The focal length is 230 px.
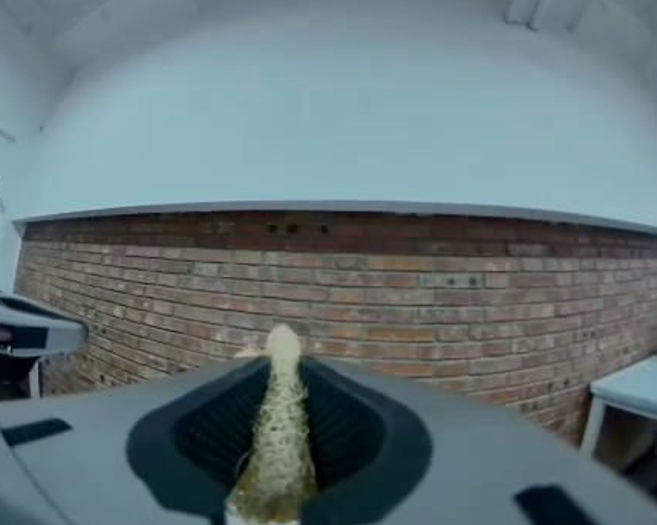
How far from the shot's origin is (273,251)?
81.6 cm

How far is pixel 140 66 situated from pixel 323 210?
1.59 meters

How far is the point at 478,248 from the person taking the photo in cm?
79.7

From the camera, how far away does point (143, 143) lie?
768 millimetres

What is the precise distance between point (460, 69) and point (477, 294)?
0.94m

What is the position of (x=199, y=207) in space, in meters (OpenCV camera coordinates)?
(-0.469, -0.200, 0.748)

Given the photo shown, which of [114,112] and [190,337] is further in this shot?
[114,112]

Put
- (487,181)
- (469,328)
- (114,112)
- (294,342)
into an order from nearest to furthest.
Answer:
(294,342), (487,181), (469,328), (114,112)

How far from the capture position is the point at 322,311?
2.549ft

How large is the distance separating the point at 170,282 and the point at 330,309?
2.110 ft

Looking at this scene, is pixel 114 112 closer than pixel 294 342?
No

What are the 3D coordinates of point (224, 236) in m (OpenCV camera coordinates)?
(-0.401, -0.098, 0.829)

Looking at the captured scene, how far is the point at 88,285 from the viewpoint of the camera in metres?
0.81

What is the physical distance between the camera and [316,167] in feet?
2.34

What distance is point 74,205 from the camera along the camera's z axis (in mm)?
739

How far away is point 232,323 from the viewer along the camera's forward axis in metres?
0.77

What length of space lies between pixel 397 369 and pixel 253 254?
2.084 ft

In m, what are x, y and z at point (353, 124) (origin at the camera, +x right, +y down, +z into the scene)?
(0.099, -0.480, 0.738)

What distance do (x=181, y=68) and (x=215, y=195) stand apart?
36.28 inches

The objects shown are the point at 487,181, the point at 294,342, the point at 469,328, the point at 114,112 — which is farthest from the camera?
the point at 114,112

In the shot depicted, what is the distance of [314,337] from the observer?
0.76 m

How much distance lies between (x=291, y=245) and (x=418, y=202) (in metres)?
0.45

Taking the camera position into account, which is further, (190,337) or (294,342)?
(190,337)
